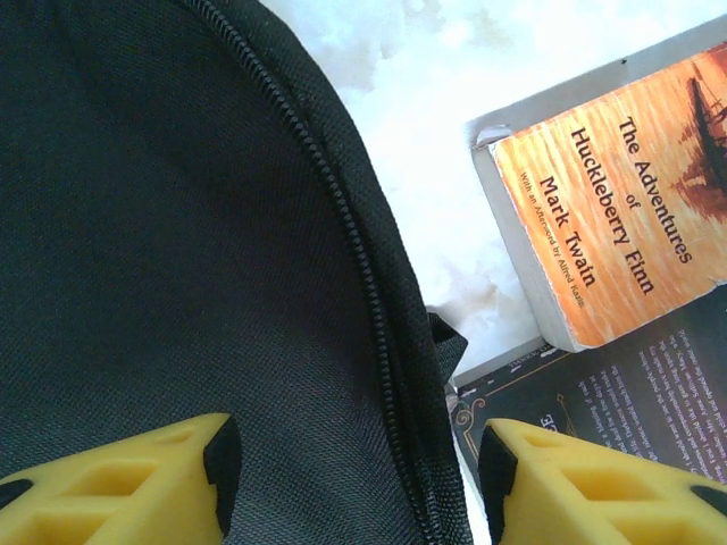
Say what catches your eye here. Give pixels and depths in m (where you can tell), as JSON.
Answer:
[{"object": "orange paperback", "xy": [615, 216], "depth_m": 0.209}, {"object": "closed zip", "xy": [359, 251]}, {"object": "dark-covered book", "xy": [635, 396], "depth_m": 0.228}]

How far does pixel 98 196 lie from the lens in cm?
18.1

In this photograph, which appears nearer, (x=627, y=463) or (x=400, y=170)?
(x=627, y=463)

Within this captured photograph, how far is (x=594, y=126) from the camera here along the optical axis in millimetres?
209

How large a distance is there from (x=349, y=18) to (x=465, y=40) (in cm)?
5.8

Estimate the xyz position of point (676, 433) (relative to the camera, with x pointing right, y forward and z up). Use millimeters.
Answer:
(167, 230, -82)

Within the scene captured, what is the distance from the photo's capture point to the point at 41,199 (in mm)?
178

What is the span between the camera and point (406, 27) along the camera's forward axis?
21.6 centimetres

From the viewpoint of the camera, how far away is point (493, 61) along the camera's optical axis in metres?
0.222

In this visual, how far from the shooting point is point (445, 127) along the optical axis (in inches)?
8.70

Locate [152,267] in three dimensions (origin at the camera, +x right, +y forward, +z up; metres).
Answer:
(-0.081, 0.178, 0.004)

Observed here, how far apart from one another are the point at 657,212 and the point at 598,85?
0.073 metres

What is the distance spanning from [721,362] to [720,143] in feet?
0.369

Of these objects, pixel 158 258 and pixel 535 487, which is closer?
pixel 535 487

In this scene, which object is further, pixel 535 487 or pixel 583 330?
pixel 583 330

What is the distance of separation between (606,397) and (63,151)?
0.275 meters

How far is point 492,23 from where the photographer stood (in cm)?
22.1

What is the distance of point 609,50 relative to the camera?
0.229 m
